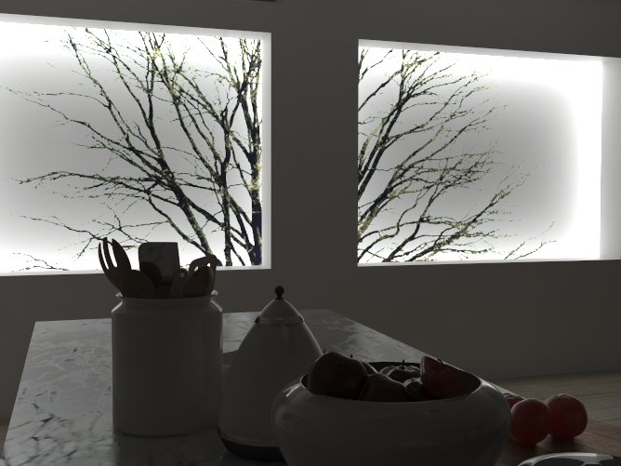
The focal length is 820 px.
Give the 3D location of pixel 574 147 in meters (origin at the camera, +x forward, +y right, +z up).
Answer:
(5.41, 1.76, 0.57)

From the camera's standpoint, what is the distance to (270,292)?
4.46m

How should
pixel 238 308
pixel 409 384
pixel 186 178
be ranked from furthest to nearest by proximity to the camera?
pixel 186 178 > pixel 238 308 > pixel 409 384

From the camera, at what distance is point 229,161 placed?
478 centimetres

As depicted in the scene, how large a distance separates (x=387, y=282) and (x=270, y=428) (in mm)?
3555

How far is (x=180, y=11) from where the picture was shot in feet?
14.0

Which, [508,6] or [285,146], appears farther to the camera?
[508,6]

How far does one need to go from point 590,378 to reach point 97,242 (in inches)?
116

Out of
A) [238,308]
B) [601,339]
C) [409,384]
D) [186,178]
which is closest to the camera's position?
[409,384]

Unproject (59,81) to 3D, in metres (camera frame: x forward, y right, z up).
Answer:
(4.51, -1.34, 0.81)

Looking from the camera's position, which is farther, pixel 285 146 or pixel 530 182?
pixel 530 182

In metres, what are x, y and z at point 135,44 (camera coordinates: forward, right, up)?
(4.61, -0.96, 1.04)

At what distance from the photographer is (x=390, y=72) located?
5.03 meters

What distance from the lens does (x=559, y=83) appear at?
5.35 metres

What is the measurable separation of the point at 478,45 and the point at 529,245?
4.60 ft

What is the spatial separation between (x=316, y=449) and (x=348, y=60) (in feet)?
12.7

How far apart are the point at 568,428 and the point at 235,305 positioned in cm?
339

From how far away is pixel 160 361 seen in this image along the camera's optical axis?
126 cm

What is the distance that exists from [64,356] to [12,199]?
281 centimetres

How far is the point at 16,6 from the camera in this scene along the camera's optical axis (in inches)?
160

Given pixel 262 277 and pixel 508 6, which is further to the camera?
pixel 508 6

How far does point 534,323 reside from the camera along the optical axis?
4917 millimetres

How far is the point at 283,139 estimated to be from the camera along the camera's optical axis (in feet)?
14.6
